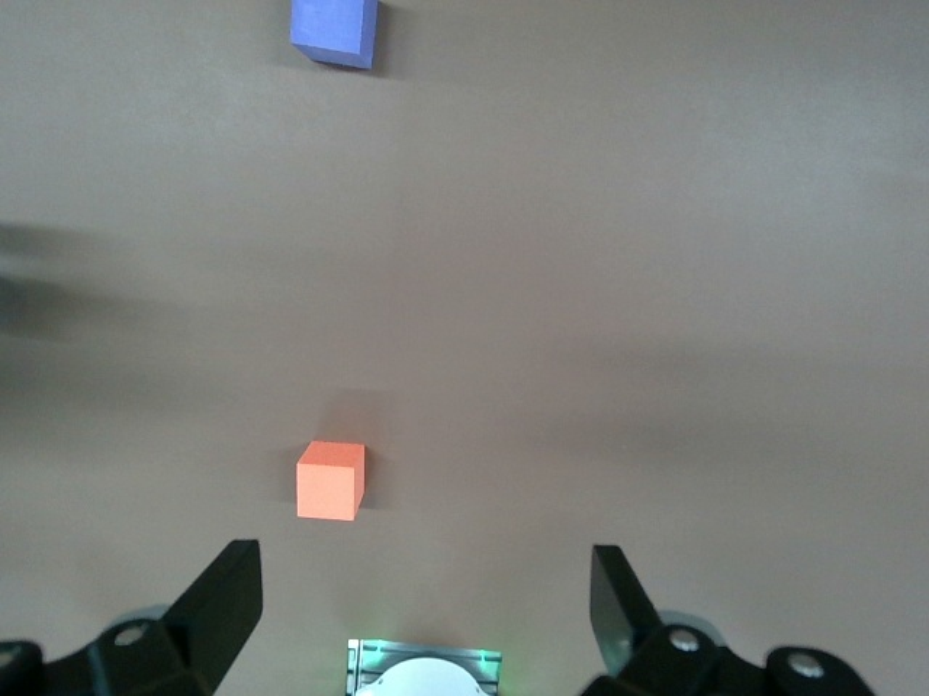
Must the jaws be moved left so they line up with the orange block at pixel (330, 467)? Write 1 for yes and 0 for no. -> 1
Give the along-axis distance from the fingertip plane to the orange block at pixel (330, 467). A rough figure will do. -> 41 cm in the pointing direction.
